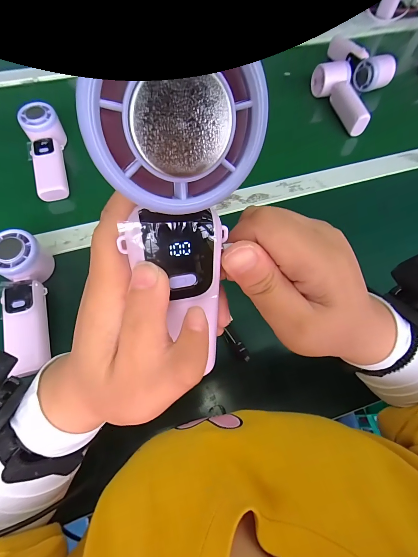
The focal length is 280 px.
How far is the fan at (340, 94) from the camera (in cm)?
53.7
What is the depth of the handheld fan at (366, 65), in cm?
60.3
